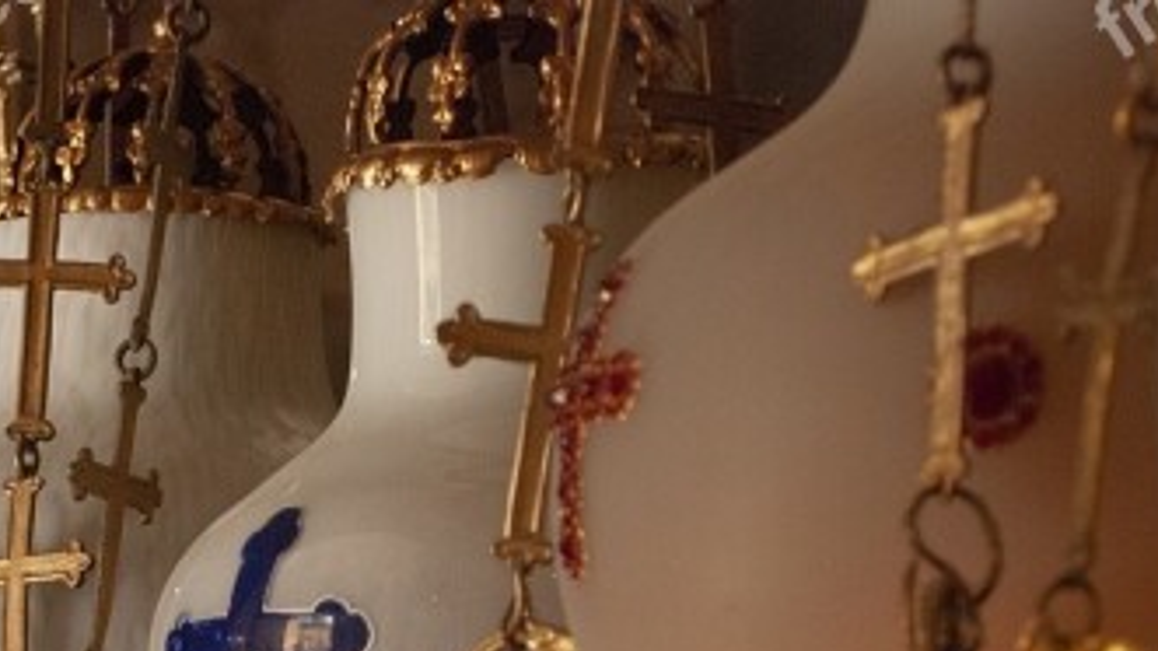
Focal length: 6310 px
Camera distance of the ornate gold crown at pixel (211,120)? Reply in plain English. In this image, the depth of the ornate gold crown at pixel (211,120) is roughly 1.84 metres.
